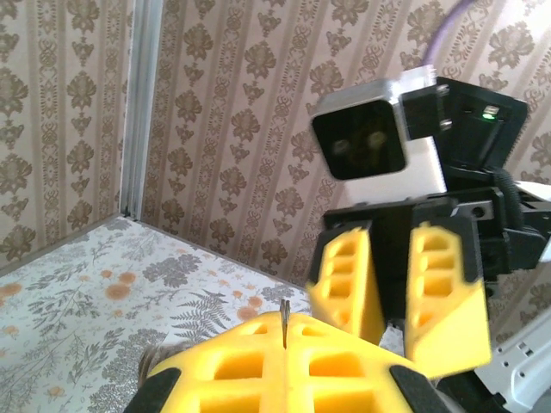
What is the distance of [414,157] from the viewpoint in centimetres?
16.4

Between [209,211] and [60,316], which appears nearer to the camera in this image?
[60,316]

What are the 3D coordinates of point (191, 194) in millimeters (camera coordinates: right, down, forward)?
(-216, -30, 834)

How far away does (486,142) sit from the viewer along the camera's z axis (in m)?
0.221

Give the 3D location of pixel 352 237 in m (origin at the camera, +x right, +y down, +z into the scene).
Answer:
(0.036, 0.015, 0.164)

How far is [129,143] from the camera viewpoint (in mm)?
801

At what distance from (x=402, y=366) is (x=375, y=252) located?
0.126 metres

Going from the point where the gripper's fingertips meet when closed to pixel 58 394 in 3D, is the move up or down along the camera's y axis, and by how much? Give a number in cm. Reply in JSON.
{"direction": "down", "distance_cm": 20.4}

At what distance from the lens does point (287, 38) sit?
2.128 ft

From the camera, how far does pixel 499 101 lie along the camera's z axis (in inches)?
8.29

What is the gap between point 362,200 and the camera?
0.190 meters

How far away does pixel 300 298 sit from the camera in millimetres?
719

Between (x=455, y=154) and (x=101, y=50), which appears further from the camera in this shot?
(x=101, y=50)

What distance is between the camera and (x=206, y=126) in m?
0.760

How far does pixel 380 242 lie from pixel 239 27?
2.062 ft

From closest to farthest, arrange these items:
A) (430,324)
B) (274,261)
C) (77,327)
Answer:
(430,324), (77,327), (274,261)

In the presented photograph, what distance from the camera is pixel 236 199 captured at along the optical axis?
0.801 meters

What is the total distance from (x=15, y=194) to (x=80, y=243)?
0.156 m

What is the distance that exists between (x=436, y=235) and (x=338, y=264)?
0.145ft

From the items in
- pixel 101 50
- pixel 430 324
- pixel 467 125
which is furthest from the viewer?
pixel 101 50

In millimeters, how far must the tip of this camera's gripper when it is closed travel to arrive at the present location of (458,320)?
64

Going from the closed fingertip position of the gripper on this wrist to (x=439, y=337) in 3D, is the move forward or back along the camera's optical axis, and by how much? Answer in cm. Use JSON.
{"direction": "forward", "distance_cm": 1.9}

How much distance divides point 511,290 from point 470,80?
44.2 cm

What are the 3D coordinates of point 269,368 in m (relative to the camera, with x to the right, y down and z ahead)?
(-0.002, 0.031, 0.064)

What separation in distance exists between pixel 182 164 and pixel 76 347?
0.454 meters

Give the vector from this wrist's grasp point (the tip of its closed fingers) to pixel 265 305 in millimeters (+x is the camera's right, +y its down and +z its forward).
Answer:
(-27, 163, 576)

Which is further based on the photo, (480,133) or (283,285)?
(283,285)
